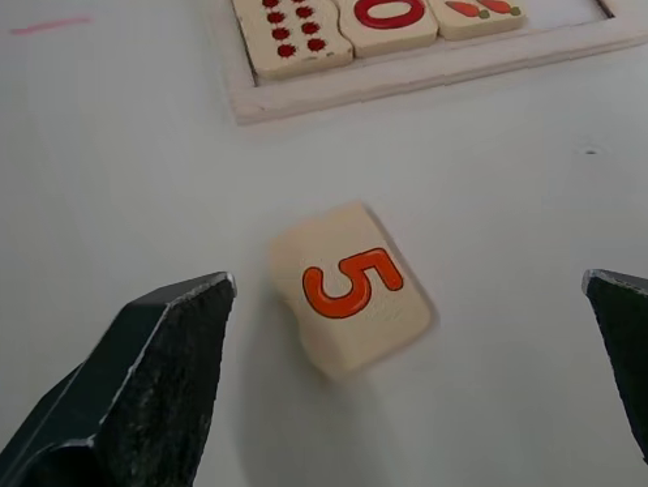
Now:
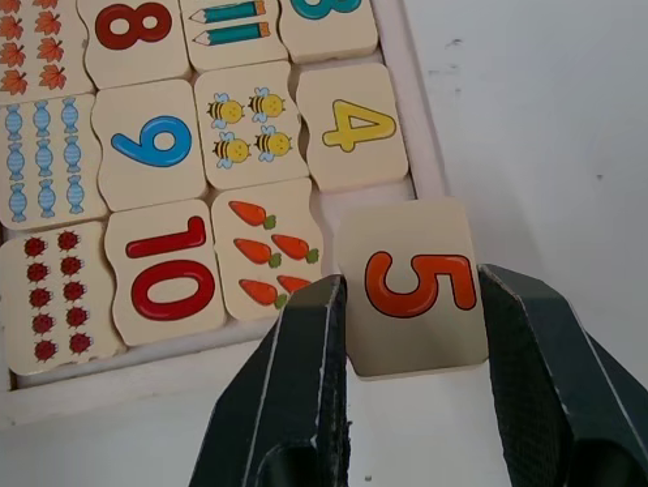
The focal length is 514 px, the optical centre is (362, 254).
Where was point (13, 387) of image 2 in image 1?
[256, 84]
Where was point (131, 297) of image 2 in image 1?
[354, 14]
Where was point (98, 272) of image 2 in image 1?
[323, 0]
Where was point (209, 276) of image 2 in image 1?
[418, 0]
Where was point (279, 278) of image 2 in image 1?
[478, 0]
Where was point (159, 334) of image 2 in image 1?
[383, 38]
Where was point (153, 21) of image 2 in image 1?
out of view
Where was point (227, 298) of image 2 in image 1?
[437, 13]
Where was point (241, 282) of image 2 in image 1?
[447, 3]
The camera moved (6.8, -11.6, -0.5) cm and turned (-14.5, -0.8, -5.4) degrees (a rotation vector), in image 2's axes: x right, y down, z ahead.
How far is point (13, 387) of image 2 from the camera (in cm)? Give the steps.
Match in image 1: (256, 84)
Lens distortion: small
Corrected for the turn = (256, 84) rotated by (14.5, 0.8, 5.4) degrees = (275, -87)
Shift in y = -87 − 387 = -474 px
Pixels from centre = -87 − 254 = -341 px
Depth = (focal length × move down − pixels from centre × move ahead) ÷ shift = (514 × (-11.6) − (-341) × (-0.5)) ÷ (-474) = (-5962.4 − 170.5) ÷ (-474) = -6132.9 ÷ (-474) = 12.9 cm
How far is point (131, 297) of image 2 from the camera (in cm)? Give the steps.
Match in image 1: (354, 14)
Lens distortion: small
Corrected for the turn = (354, 14) rotated by (14.5, 0.8, 5.4) degrees = (394, -169)
Shift in y = -169 − 297 = -466 px
Pixels from centre = -169 − 254 = -423 px
Depth = (focal length × move down − pixels from centre × move ahead) ÷ shift = (514 × (-11.6) − (-423) × (-0.5)) ÷ (-466) = (-5962.4 − 211.5) ÷ (-466) = -6173.9 ÷ (-466) = 13.2 cm
